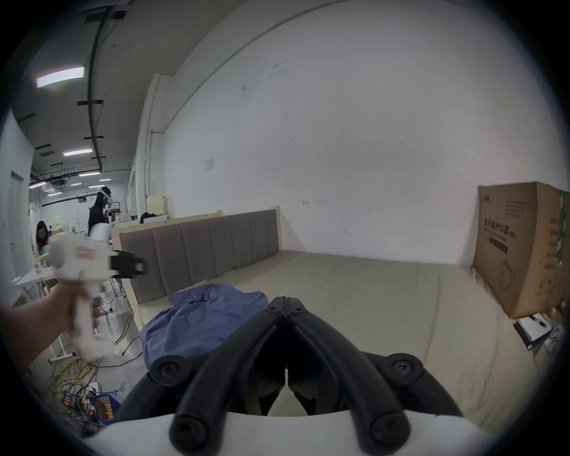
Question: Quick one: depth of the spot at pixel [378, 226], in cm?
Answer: 99.5 cm

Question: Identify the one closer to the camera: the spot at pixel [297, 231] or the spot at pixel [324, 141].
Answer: the spot at pixel [324, 141]

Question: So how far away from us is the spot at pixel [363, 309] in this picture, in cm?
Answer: 53.2 cm

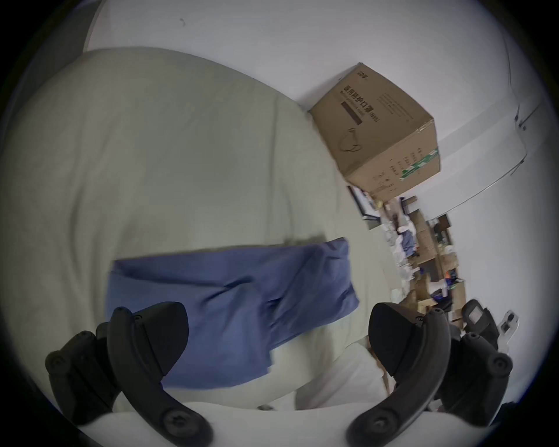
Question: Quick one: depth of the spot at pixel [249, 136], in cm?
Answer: 38.9 cm

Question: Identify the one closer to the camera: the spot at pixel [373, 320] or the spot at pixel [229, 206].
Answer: the spot at pixel [373, 320]

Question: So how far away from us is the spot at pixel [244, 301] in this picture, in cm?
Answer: 21.2 cm

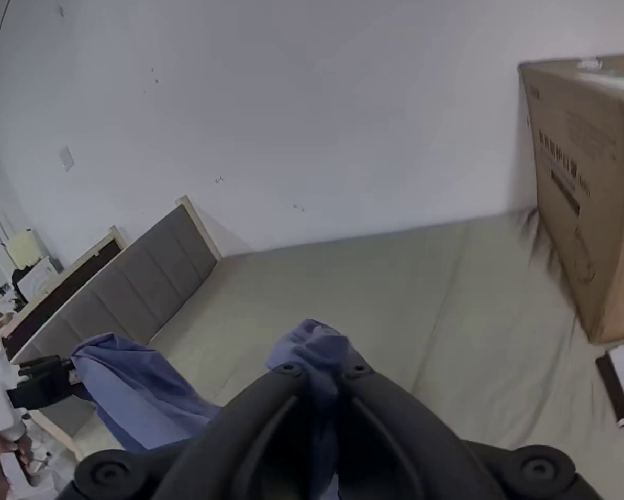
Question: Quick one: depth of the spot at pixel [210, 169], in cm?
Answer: 127.6 cm

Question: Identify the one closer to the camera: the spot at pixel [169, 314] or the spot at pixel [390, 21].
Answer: the spot at pixel [390, 21]

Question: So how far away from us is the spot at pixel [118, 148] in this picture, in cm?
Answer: 139.9 cm

